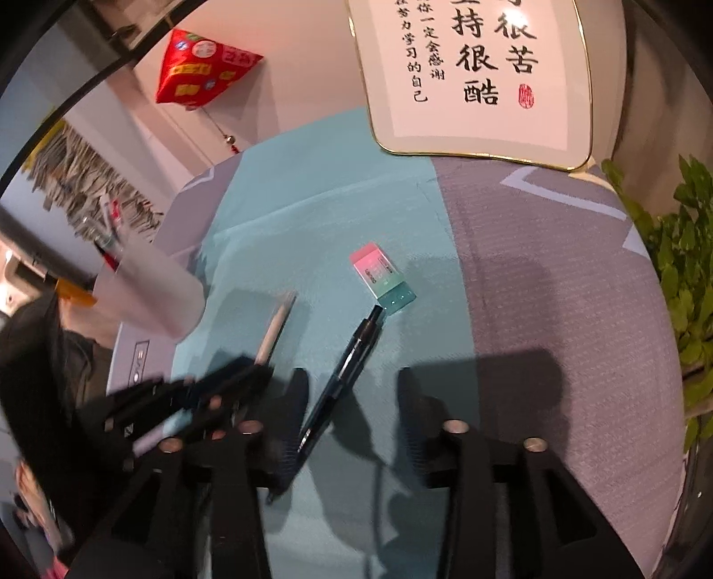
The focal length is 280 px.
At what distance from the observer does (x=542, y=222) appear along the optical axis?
0.15m

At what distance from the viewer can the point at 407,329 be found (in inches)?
6.10

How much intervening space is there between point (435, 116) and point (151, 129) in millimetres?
656

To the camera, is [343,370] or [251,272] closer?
[343,370]

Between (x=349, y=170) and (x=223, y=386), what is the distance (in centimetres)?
20.9

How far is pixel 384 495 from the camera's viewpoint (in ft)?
0.39

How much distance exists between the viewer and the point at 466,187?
18.1 cm

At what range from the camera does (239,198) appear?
290mm

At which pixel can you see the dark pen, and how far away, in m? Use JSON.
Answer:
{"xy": [357, 347], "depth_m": 0.152}

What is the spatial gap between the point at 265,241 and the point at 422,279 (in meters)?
0.15

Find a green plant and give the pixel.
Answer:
(681, 275)

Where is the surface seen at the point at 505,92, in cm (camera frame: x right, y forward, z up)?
(11.5, 13.9, 16.1)

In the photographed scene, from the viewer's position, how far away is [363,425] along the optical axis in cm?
14.0

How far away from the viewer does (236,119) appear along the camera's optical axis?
0.49 meters

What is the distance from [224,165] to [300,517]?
0.46 metres

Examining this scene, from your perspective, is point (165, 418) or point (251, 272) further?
point (251, 272)

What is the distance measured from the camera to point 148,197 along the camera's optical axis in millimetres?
624

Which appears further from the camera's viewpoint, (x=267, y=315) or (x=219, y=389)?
(x=267, y=315)

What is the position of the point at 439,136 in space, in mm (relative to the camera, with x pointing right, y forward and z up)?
(71, 191, 141)
